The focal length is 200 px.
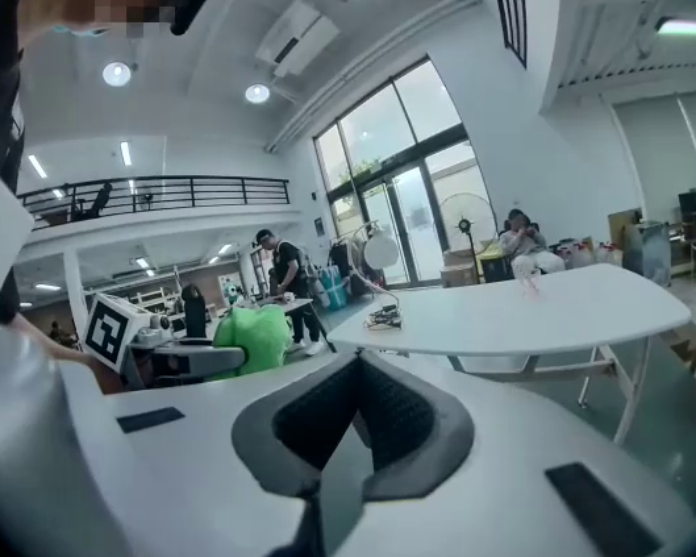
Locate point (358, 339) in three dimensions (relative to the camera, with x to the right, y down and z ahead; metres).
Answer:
(0.038, 0.227, 0.737)

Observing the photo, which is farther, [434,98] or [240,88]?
[240,88]

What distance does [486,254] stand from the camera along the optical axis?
8.587ft

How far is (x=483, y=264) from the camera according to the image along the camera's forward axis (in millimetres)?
2619

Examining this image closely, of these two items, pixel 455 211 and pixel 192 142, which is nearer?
pixel 455 211

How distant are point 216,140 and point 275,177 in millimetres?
1944

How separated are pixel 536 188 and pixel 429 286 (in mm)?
2561

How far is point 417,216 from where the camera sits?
3617 mm

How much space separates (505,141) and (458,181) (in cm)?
104.5

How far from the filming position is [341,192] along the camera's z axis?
182.86 inches

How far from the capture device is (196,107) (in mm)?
3268

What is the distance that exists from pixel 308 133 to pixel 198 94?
312.3cm

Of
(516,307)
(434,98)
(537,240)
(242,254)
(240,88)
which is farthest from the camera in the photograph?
(242,254)

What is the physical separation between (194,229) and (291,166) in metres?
3.262

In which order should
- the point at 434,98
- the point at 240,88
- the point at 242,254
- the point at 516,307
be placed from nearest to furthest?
the point at 516,307 → the point at 434,98 → the point at 240,88 → the point at 242,254

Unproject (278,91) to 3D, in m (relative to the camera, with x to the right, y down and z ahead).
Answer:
(-1.704, -4.294, 3.348)

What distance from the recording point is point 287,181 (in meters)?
5.442

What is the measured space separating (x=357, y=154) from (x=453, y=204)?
2713 mm

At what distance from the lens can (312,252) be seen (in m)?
5.381

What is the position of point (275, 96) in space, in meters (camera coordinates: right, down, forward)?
(-2.055, -4.863, 3.965)

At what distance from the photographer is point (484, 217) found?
8.955 feet

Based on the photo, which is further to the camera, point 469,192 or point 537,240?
point 469,192

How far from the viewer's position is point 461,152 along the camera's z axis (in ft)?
9.059
